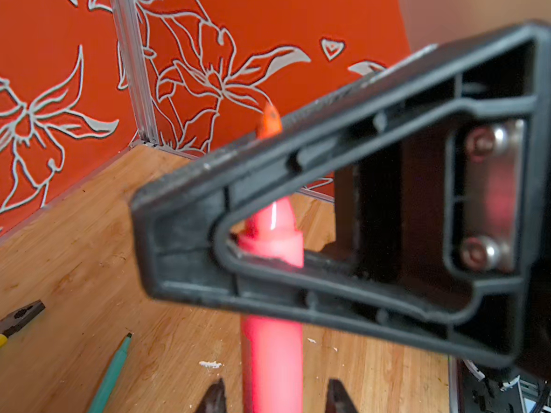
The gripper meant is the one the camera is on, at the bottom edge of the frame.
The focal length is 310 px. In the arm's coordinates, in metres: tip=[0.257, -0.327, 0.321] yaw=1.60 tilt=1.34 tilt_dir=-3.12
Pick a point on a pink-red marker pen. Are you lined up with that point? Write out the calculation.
Pink-red marker pen: pixel (272, 361)
Going straight down, the gripper lands at: (267, 400)
Offset right in the picture ≈ 0.000 m
Offset up in the picture ≈ 0.000 m
Picture right, in the arm's axes = (cos(yaw), sin(yaw)) = (cos(1.60), sin(1.60)) = (-0.029, 1.000)
Picture up, in the arm's axes = (-sin(yaw), cos(yaw)) = (-1.000, -0.029)
Move = offset right × picture right + offset up × picture up = 0.000 × (-0.029, 1.000) + 0.000 × (-1.000, -0.029) = (0.000, 0.000) m
Goal = tip + move = (0.257, -0.327) + (0.000, 0.000) = (0.257, -0.327) m
Length of the move = √(0.000² + 0.000²) = 0.000 m
Lined up (within 0.02 m)? 0.000 < 0.02, so yes
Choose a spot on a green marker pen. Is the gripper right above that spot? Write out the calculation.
Green marker pen: pixel (103, 386)
Going straight down, the gripper lands at: (267, 400)
Offset right in the picture ≈ -0.181 m
Offset up in the picture ≈ 0.126 m
Picture right, in the arm's axes = (cos(yaw), sin(yaw)) = (cos(1.60), sin(1.60)) = (-0.029, 1.000)
Picture up, in the arm's axes = (-sin(yaw), cos(yaw)) = (-1.000, -0.029)
Move = offset right × picture right + offset up × picture up = -0.181 × (-0.029, 1.000) + 0.126 × (-1.000, -0.029) = (-0.121, -0.185) m
Goal = tip + move = (0.257, -0.327) + (-0.121, -0.185) = (0.136, -0.512) m
Length of the move = √((-0.121)² + (-0.185)²) = 0.221 m
Lined up (within 0.02 m)? 0.221 ≥ 0.02, so no
